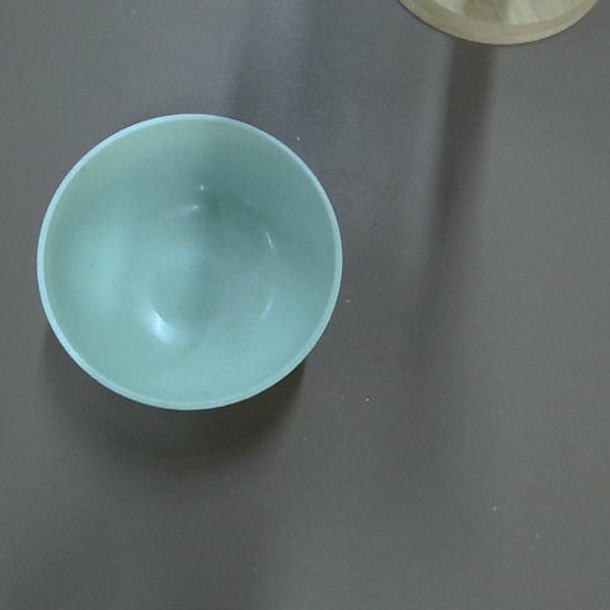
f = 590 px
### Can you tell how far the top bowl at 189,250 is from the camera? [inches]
Close to 12.3 inches.

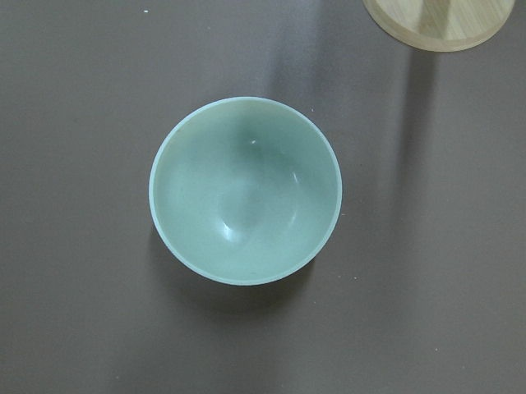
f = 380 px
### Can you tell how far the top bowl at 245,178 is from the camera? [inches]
Close to 12.6 inches.

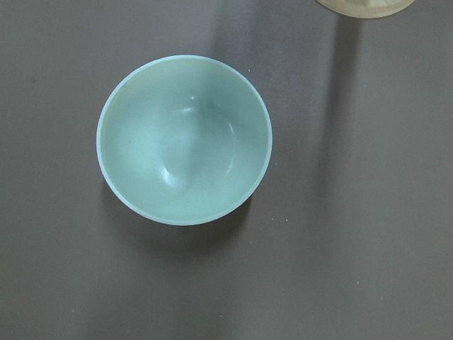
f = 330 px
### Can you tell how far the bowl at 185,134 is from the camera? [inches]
Close to 12.0 inches.

